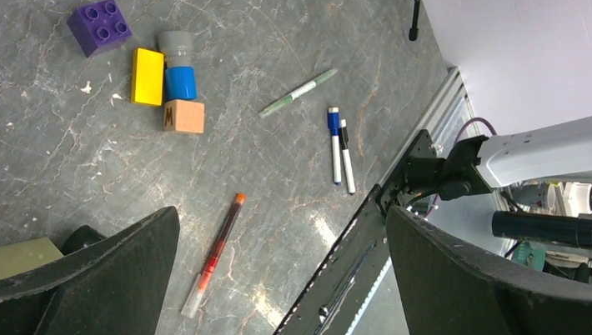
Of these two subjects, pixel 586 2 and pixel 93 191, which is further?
pixel 586 2

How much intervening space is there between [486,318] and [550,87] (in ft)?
2.661

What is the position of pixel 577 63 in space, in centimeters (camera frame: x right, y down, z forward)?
(51.1, -18.9, 66.4)

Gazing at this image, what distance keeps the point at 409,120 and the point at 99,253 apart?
0.640 meters

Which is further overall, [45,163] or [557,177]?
[557,177]

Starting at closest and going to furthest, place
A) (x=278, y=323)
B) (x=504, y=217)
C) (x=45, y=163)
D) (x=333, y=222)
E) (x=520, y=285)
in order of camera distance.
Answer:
(x=520, y=285) → (x=45, y=163) → (x=278, y=323) → (x=333, y=222) → (x=504, y=217)

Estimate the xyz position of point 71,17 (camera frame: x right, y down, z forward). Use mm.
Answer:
(-184, -123, 289)

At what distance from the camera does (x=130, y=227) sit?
4.51 inches

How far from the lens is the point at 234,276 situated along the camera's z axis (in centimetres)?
41.3

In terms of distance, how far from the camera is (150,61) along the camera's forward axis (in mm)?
334

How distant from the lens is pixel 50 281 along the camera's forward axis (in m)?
0.073

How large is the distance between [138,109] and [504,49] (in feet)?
2.285

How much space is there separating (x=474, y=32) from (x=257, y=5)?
1.646 feet

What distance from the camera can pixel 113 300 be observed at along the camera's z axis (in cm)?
9.0

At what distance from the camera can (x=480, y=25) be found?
710mm

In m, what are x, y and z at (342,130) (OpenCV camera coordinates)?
(0.066, -0.053, 0.522)

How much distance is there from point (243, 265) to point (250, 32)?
10.88 inches

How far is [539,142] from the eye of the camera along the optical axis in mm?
466

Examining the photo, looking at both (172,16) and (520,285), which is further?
(172,16)

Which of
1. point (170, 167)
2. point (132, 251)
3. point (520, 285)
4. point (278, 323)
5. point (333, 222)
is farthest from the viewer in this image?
point (333, 222)

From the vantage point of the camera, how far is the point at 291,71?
0.471m

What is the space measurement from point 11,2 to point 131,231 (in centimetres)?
28.0

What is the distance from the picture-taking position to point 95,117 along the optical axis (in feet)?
1.033
